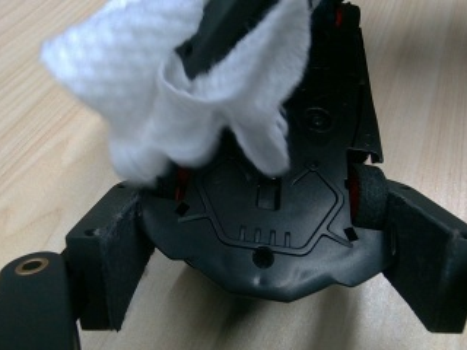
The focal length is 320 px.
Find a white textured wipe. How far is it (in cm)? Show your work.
Position in the image: (111, 59)
Opposite edges: (72, 91), (291, 91)
Size in pixels = 291 - 72 = 219 px
Actual size ~ 4.6 cm
Distance from the camera = focal length * actual size / size in pixels = 320 * 4.6 / 219 = 6.7 cm
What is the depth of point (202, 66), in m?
0.072
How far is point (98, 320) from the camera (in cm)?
6.3
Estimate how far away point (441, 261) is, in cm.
6.1
